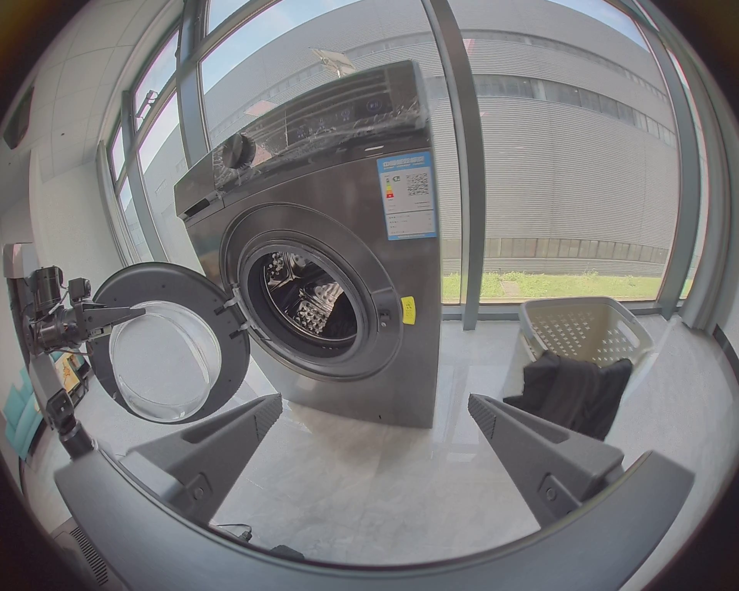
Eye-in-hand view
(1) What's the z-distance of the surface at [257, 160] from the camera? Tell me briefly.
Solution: Measured from the camera, the surface at [257, 160] is 251 mm away.
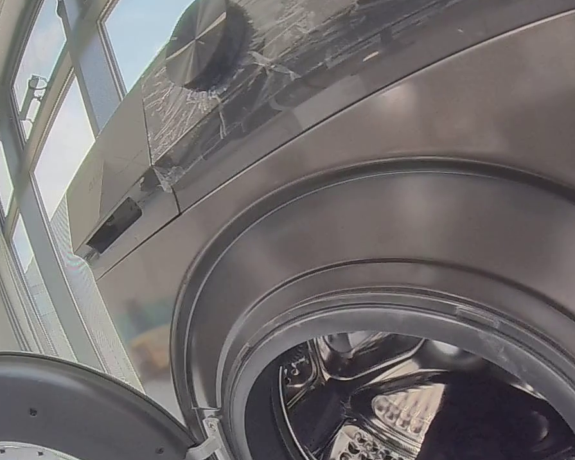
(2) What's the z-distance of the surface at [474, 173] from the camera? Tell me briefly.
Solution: Measured from the camera, the surface at [474, 173] is 136 mm away.
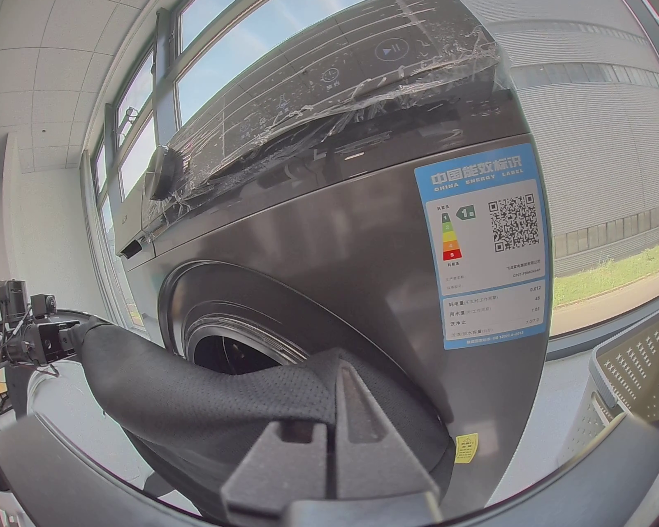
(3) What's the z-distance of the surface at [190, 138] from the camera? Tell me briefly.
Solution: Measured from the camera, the surface at [190, 138] is 160 mm away.
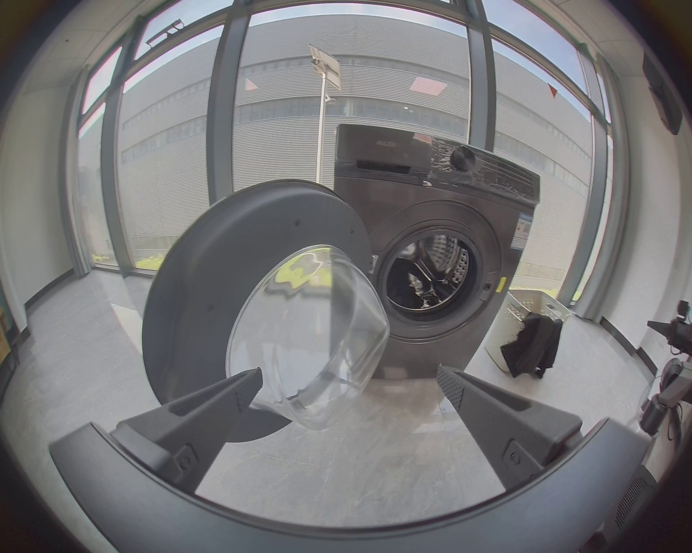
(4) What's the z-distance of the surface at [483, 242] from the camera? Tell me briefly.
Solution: Measured from the camera, the surface at [483, 242] is 444 mm away.
